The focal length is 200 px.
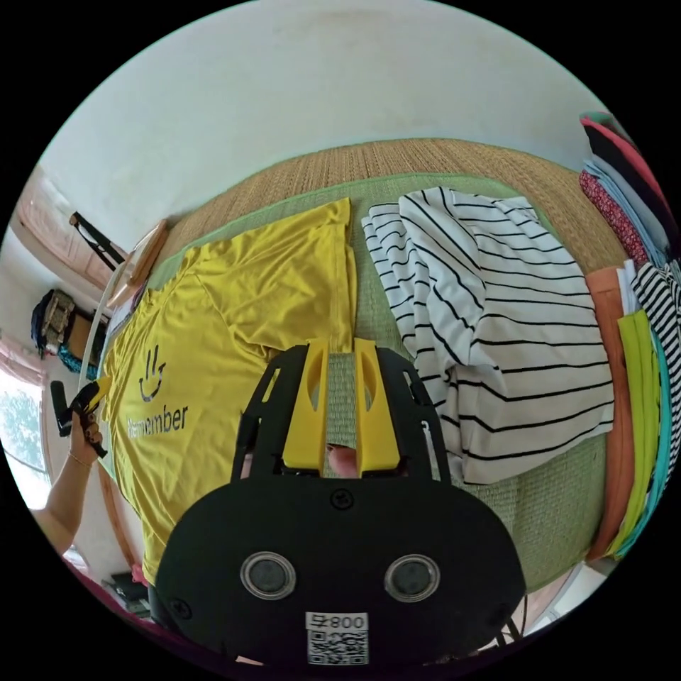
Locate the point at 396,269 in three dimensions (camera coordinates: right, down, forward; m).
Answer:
(0.057, -0.083, 0.200)

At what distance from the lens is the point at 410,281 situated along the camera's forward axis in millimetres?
194

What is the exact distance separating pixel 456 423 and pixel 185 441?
0.342 m

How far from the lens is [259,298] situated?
259 millimetres

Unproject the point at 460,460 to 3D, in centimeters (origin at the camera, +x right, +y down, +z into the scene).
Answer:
(8.7, 8.4, 11.7)

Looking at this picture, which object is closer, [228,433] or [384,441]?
[384,441]

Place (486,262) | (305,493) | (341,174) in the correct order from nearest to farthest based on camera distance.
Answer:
(305,493) → (486,262) → (341,174)

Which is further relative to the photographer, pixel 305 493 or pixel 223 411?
pixel 223 411

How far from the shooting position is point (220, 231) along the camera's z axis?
38.4cm

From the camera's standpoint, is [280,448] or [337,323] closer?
[280,448]

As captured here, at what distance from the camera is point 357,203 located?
29.0cm

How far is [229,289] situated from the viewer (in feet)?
0.933

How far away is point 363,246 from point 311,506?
0.928 ft

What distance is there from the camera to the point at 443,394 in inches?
5.30

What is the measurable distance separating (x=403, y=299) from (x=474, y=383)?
0.390 feet

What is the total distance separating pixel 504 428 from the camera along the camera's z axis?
10.2cm

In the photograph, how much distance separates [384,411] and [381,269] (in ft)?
0.631

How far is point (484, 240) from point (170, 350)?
521 mm

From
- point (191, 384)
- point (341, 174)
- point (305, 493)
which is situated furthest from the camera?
point (341, 174)

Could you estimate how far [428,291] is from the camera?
0.174 m

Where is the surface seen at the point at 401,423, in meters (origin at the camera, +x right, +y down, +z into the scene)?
(0.023, 0.029, 0.071)

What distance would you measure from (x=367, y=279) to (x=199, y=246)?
1.517 feet

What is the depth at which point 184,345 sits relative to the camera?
11.20 inches
